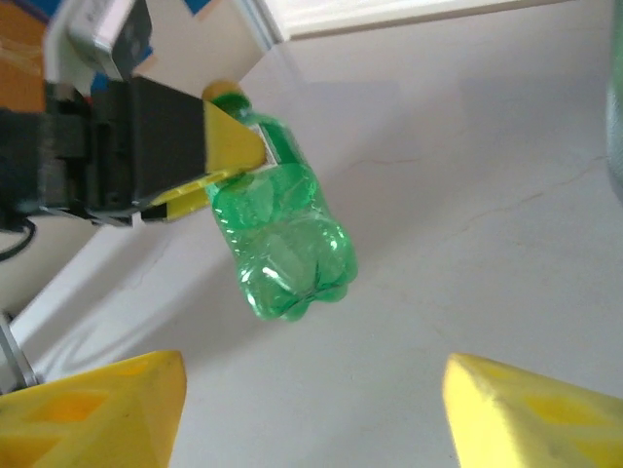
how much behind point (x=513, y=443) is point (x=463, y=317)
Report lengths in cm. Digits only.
21.7
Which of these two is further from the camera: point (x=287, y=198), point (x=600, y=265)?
point (x=600, y=265)
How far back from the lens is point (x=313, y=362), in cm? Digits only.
31.3
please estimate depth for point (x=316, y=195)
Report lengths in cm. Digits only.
20.5
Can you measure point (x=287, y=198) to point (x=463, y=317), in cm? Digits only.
16.9
